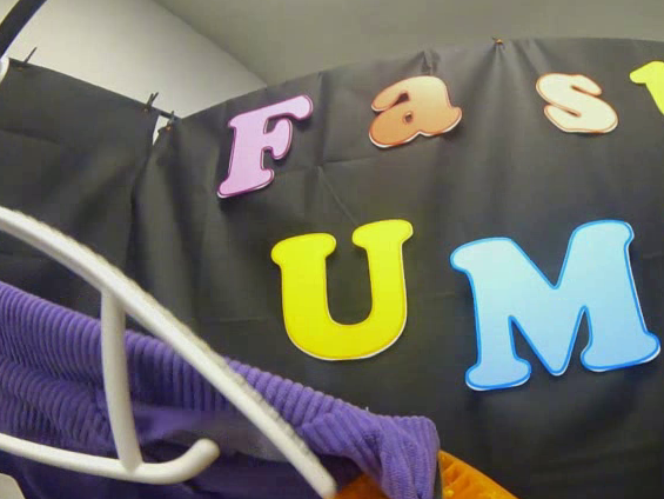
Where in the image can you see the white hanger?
[112, 317]

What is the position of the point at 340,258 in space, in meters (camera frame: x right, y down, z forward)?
(0.017, 0.021, 0.812)

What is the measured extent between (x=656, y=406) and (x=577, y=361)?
0.188 meters

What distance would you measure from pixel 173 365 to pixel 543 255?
67.3cm

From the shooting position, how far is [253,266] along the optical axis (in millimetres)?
900

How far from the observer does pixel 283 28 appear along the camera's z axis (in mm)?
1983

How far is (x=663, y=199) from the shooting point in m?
0.540

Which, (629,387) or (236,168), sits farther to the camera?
(236,168)

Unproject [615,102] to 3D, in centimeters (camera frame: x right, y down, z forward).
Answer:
(64.8, -43.0, 65.9)

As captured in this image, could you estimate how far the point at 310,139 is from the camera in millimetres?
974

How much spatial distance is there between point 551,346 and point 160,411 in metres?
0.625

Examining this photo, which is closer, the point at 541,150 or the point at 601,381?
the point at 601,381

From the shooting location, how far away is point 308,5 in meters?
1.785

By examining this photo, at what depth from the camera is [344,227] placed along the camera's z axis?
836 mm

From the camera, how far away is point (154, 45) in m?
1.511

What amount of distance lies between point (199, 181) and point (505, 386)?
98.8 centimetres

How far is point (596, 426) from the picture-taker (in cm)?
45.2

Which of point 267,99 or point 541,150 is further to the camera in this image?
point 267,99
